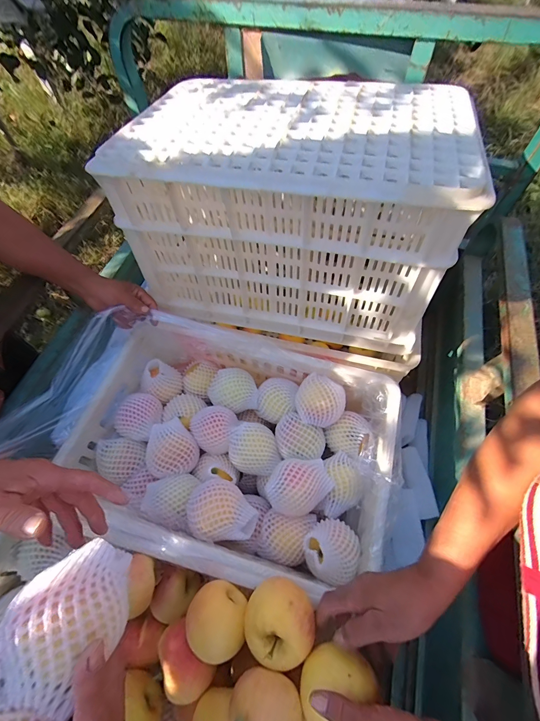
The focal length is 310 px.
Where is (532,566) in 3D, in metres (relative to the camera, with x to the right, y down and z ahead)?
(0.213, 0.168, 0.252)

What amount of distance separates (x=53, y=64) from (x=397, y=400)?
2.82 meters

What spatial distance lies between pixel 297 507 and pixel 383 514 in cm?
13.1

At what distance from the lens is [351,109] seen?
45.5 centimetres

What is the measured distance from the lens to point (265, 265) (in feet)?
1.63

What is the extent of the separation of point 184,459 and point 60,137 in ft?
8.29

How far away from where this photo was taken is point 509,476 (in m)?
0.30

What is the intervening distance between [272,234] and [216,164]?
11.0 cm

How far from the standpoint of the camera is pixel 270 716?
309 millimetres

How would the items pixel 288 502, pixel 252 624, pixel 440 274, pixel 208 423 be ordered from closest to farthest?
pixel 252 624 < pixel 440 274 < pixel 288 502 < pixel 208 423

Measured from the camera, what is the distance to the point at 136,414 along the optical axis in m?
0.59

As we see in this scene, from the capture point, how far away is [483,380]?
22.46 inches

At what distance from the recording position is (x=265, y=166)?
15.04 inches

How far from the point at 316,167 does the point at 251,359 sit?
351mm

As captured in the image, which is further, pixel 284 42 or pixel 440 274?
pixel 284 42

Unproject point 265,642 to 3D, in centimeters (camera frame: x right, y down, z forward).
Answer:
(-0.5, 30.6, 33.7)

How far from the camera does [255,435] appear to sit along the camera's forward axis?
0.56 metres

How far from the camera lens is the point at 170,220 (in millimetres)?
472

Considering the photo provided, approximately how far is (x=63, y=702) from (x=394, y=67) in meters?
0.88

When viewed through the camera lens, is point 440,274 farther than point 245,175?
Yes

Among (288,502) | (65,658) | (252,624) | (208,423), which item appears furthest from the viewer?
(208,423)

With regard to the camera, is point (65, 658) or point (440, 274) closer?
point (65, 658)

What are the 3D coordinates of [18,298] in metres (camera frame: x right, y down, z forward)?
(-1.340, -0.327, 1.657)
